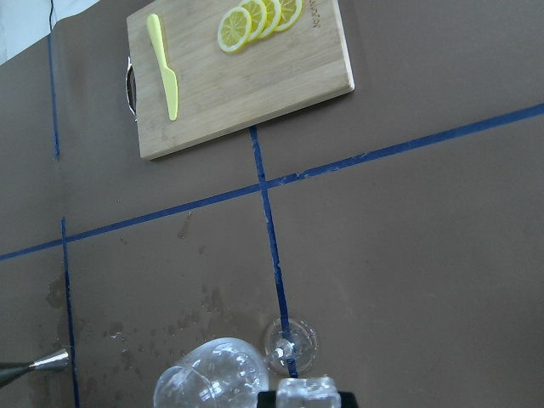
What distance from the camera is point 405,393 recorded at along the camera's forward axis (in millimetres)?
411

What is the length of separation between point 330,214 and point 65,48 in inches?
23.53

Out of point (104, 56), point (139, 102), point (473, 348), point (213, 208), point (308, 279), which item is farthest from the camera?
point (104, 56)

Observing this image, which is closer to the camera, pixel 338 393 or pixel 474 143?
pixel 338 393

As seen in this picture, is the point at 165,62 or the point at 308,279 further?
the point at 165,62

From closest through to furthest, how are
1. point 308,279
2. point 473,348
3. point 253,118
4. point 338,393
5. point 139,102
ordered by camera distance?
point 338,393 < point 473,348 < point 308,279 < point 253,118 < point 139,102

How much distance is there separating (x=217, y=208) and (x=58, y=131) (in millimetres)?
385

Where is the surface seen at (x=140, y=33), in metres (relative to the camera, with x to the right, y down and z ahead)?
(-0.206, -0.263, 0.611)

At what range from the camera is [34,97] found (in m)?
0.756

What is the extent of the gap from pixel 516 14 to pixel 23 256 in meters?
0.842

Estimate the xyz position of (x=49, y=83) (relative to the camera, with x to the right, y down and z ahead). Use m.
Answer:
(-0.420, -0.224, 0.738)

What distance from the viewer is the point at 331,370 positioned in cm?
44.9

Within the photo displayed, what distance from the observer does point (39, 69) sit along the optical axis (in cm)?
75.5

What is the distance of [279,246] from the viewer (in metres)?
0.492

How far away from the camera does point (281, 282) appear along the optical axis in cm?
48.7

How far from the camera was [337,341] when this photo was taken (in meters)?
0.449

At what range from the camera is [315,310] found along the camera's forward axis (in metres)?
0.464

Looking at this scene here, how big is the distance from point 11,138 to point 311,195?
656mm

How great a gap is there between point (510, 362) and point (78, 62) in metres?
0.775

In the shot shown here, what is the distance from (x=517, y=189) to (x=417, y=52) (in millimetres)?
180

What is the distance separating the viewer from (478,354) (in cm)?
38.3

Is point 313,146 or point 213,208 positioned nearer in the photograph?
point 313,146

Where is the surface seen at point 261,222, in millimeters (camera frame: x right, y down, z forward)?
(-15, 25, 506)
